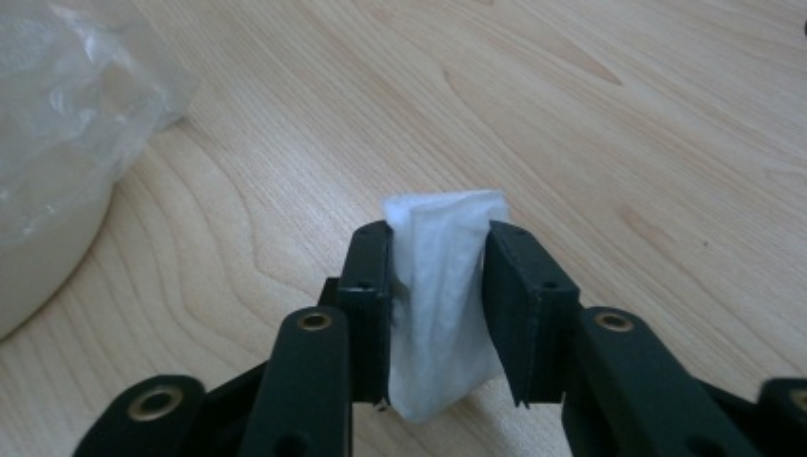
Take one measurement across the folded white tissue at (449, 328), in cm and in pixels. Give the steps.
Physical size ~ 4.8 cm
Edges: (445, 193), (452, 403)
Size in the image = sqrt((452 - 445)**2 + (403 - 193)**2) = 210 px
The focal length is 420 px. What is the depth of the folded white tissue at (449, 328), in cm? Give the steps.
Distance = focal length * physical size / size in the image = 420 * 4.8 / 210 = 9.6 cm
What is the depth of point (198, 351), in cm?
12.5
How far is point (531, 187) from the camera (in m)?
0.153
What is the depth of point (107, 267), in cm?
13.7
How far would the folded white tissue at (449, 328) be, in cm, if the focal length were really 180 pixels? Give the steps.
Distance = focal length * physical size / size in the image = 180 * 4.8 / 210 = 4.1 cm
